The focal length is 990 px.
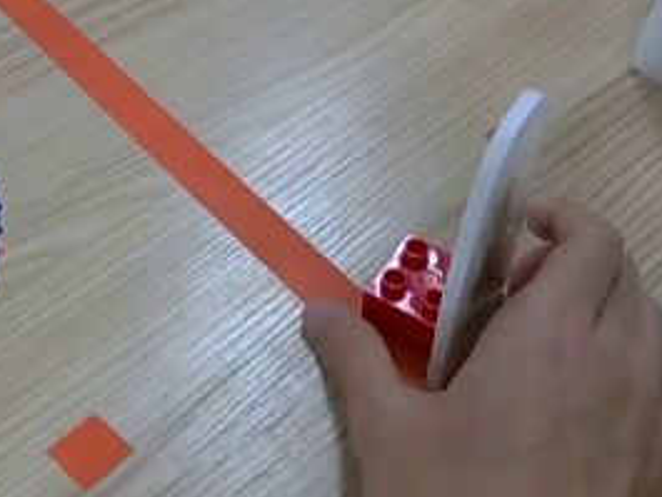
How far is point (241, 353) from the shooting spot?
1.141 feet

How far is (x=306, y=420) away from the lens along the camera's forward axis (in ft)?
1.100

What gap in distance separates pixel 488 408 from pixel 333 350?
0.072 m

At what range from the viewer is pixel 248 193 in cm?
39.0

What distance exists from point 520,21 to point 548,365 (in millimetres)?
237

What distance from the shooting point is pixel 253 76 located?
1.408ft

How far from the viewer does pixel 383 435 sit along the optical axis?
0.289 meters

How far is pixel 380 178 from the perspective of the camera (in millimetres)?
401

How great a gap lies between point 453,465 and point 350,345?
6.9 cm

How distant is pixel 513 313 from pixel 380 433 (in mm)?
52

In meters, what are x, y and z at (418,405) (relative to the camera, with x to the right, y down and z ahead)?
(0.025, 0.045, 0.291)

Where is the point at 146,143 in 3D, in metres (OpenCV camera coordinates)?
(-0.076, -0.043, 0.400)

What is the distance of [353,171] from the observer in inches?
15.85

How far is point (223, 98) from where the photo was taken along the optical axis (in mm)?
419

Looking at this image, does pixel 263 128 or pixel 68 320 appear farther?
pixel 263 128

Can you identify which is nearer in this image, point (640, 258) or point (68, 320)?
point (68, 320)

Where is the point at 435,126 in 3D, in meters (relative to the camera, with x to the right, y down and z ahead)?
(0.045, -0.053, 0.422)

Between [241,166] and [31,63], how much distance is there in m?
0.108

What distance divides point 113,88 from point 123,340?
125 mm

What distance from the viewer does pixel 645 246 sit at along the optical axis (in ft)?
1.292
